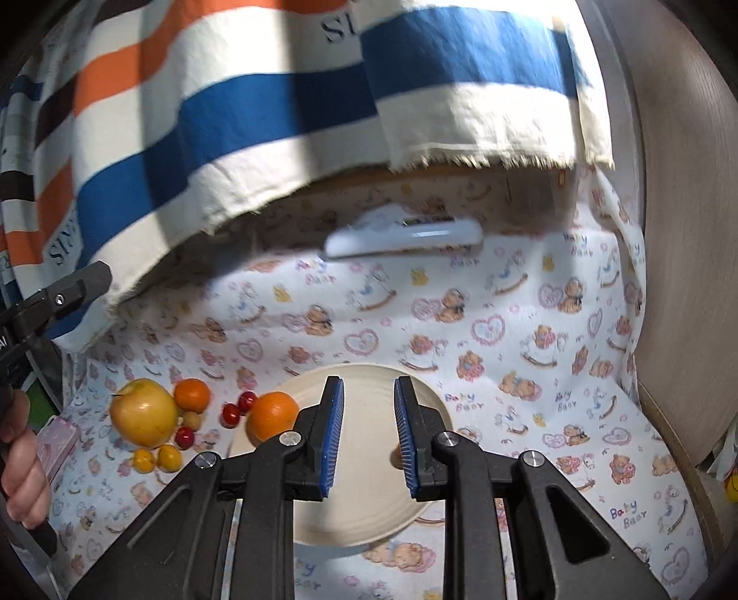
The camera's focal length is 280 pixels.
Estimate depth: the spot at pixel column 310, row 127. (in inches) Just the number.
8.3

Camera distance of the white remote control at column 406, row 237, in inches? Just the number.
8.8

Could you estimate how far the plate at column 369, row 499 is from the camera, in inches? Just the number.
7.1

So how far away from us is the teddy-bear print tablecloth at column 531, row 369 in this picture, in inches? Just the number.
9.9

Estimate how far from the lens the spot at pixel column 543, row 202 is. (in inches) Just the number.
8.7

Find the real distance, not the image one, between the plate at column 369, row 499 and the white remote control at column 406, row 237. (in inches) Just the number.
8.2

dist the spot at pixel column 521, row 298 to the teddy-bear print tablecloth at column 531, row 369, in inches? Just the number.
2.9

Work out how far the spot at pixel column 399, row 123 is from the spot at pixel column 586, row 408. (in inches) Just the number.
13.0

